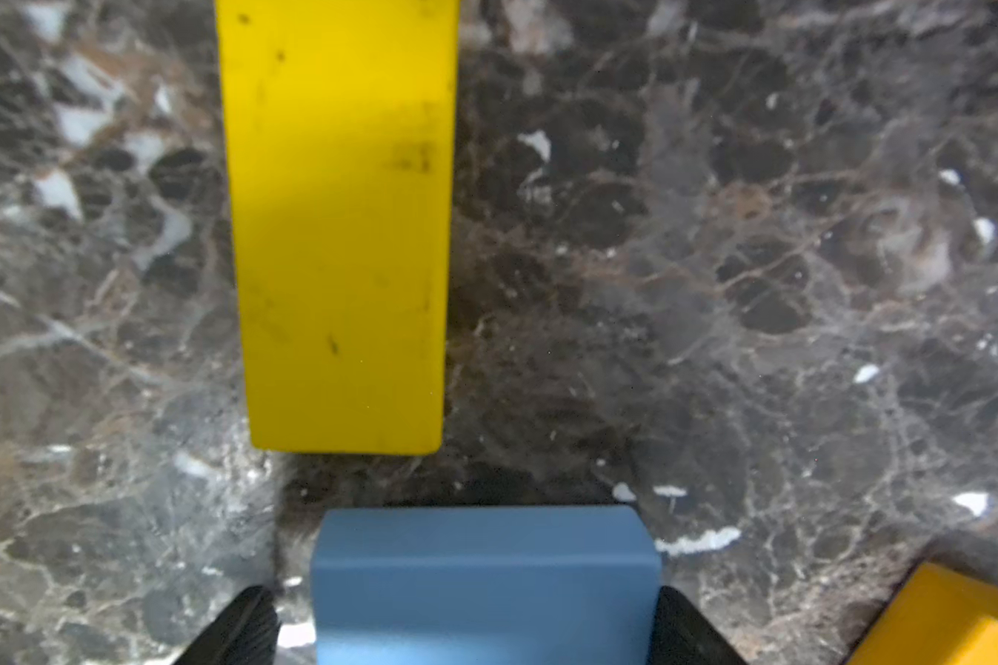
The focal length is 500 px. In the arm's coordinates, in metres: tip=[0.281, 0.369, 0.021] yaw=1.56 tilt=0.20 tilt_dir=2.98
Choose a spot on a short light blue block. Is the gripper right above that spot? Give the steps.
Short light blue block: at (484, 601)
Going straight down, the gripper lands at: (460, 600)
Error right in the picture ≈ 0.004 m
Error up in the picture ≈ 0.013 m
Picture right, in the arm's axes = (cos(yaw), sin(yaw)) = (cos(1.56), sin(1.56)) = (0.011, 1.000)
Picture up, in the arm's axes = (-sin(yaw), cos(yaw)) = (-1.000, 0.011)
Move = error right × picture right + error up × picture up = 0.004 × (0.011, 1.000) + 0.013 × (-1.000, 0.011) = (-0.013, 0.004) m
Goal = tip + move = (0.281, 0.369) + (-0.013, 0.004) = (0.268, 0.373) m
Length of the move = √((-0.013)² + 0.004²) = 0.014 m
Lined up (within 0.02 m)? 0.014 < 0.02, so yes
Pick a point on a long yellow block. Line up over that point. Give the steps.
Long yellow block: at (338, 155)
Going straight down, the gripper lands at: (460, 600)
Error right in the picture ≈ -0.016 m
Error up in the picture ≈ 0.076 m
Picture right, in the arm's axes = (cos(yaw), sin(yaw)) = (cos(1.56), sin(1.56)) = (0.011, 1.000)
Picture up, in the arm's axes = (-sin(yaw), cos(yaw)) = (-1.000, 0.011)
Move = error right × picture right + error up × picture up = -0.016 × (0.011, 1.000) + 0.076 × (-1.000, 0.011) = (-0.076, -0.015) m
Goal = tip + move = (0.281, 0.369) + (-0.076, -0.015) = (0.205, 0.354) m
Length of the move = √((-0.076)² + (-0.015)²) = 0.077 m
Lined up before the move (within 0.02 m)? 0.077 ≥ 0.02, so no
